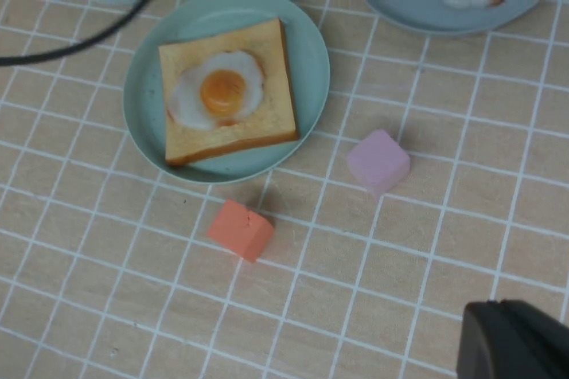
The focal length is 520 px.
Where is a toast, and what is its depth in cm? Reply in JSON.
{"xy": [265, 129], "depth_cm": 43.4}
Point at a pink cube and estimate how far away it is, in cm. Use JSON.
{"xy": [377, 159], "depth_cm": 39.2}
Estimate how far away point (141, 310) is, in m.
0.432
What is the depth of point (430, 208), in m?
0.408
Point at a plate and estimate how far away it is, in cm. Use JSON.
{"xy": [206, 18], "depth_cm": 49.0}
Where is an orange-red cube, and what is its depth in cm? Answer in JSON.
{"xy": [240, 230], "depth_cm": 39.8}
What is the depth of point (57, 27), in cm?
53.4
